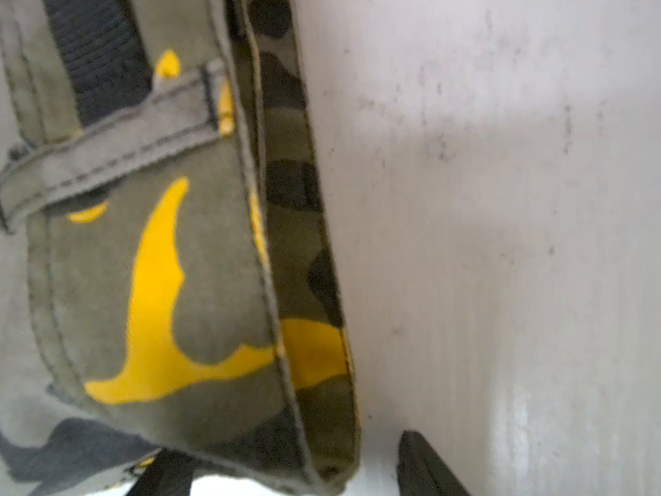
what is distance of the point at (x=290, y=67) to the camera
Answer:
roughly 9.1 cm
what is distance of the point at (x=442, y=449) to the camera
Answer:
roughly 9.8 cm
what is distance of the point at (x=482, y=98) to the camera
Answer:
roughly 8.8 cm
